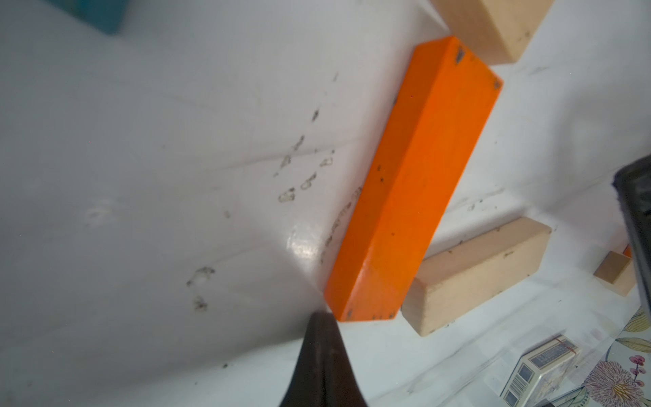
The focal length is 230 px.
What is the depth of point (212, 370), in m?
0.08
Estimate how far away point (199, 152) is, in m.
0.06
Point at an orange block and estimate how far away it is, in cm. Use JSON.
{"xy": [451, 88], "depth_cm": 6.5}
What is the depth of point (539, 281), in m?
0.18
